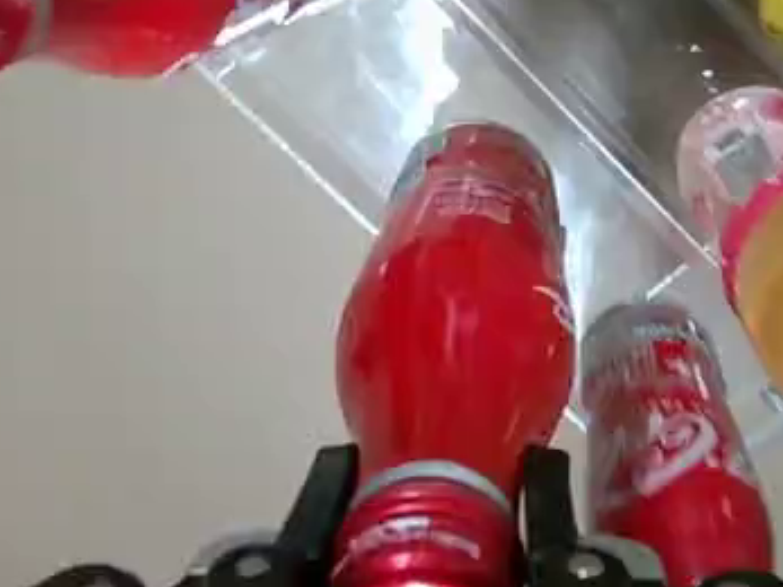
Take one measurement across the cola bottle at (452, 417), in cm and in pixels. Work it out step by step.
Actual span: about 4.1 cm
Edge pixels: (344, 414), (558, 420)
Span in pixels = sqrt((558 - 344)^2 + (420 - 414)^2) = 214 px
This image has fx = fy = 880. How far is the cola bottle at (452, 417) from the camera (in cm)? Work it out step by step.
Distance from the camera = focal length * actual span / span in pixels = 880 * 4.1 / 214 = 16.9 cm
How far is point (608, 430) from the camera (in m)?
0.27
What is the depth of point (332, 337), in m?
0.52
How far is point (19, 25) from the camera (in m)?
0.14
